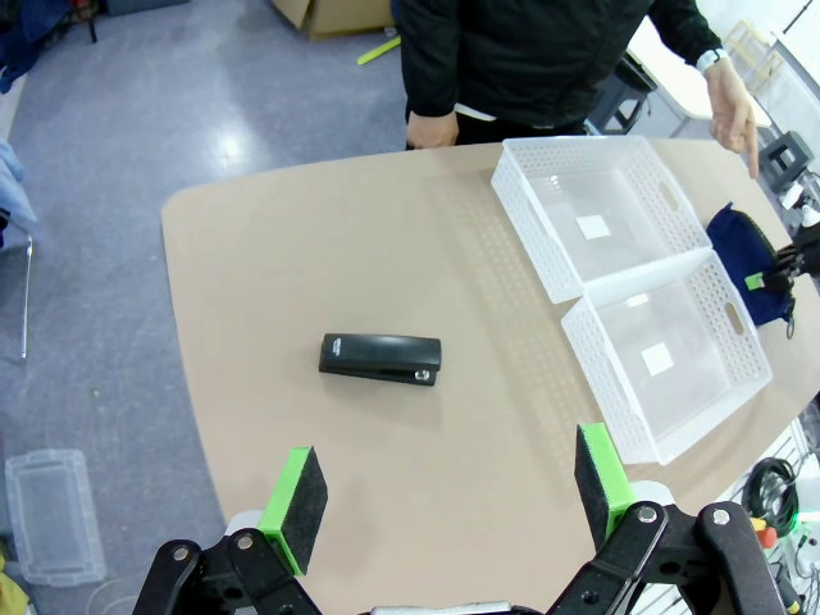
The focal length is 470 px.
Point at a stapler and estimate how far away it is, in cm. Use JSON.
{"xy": [381, 358], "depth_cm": 42.7}
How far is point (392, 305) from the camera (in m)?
0.506
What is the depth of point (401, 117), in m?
1.884
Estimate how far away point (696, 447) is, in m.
0.532
